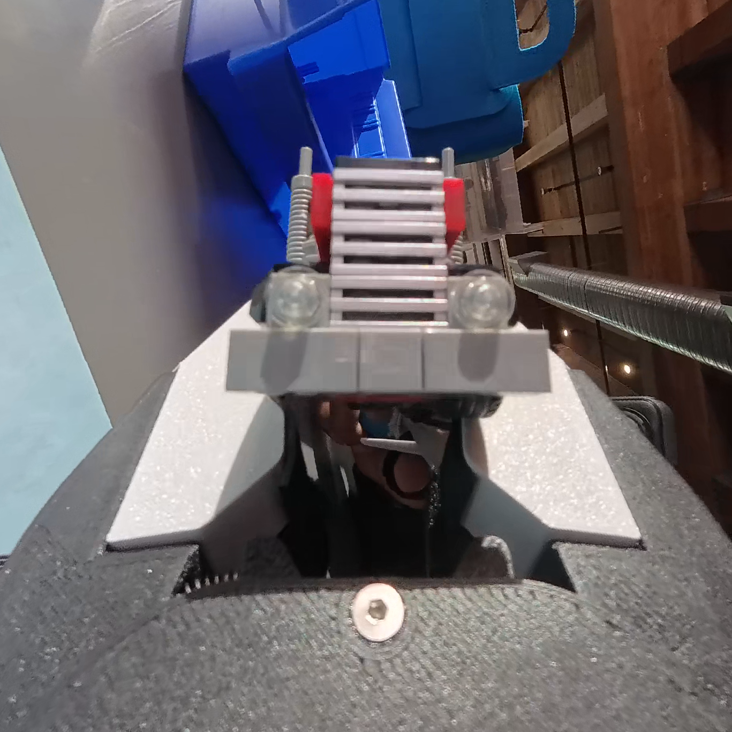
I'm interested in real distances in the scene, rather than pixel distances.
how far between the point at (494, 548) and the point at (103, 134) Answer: About 152 millimeters apart.
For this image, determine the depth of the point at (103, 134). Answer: Maybe 127 millimeters.
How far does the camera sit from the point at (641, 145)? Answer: Estimated at 3271 millimeters.
